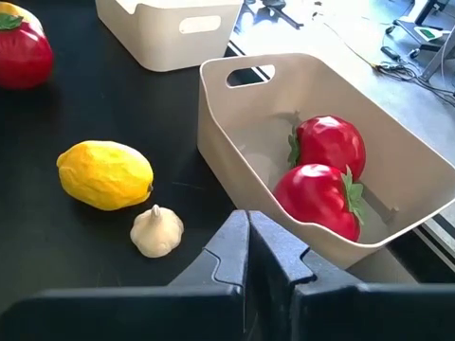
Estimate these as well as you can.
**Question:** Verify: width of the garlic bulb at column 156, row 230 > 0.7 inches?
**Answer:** yes

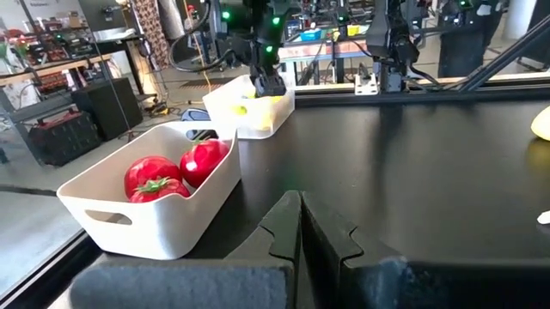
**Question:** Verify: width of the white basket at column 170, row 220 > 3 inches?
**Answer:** yes

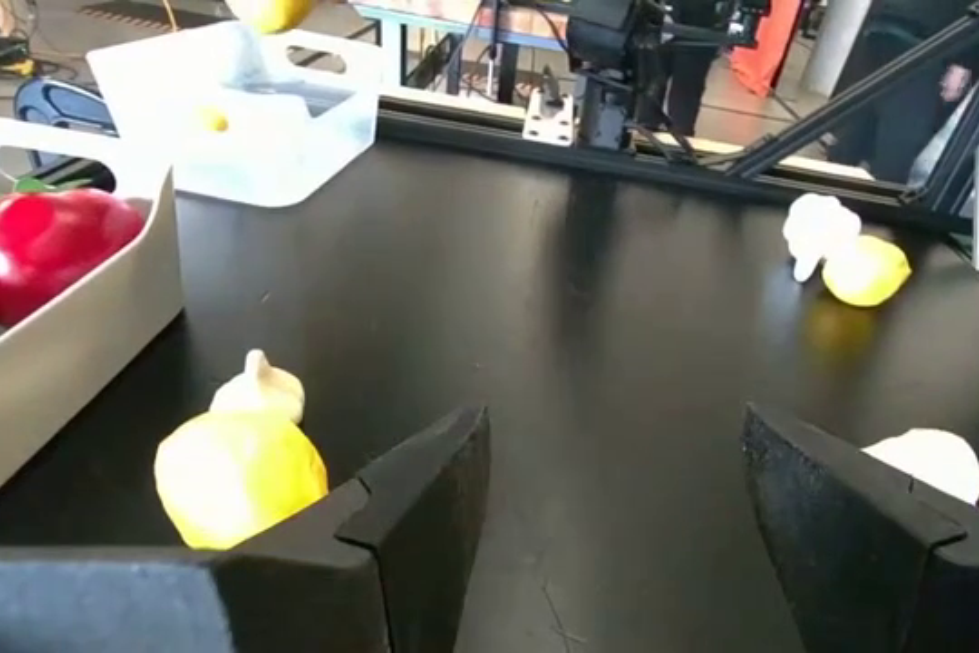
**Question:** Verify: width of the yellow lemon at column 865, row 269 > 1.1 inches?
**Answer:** yes

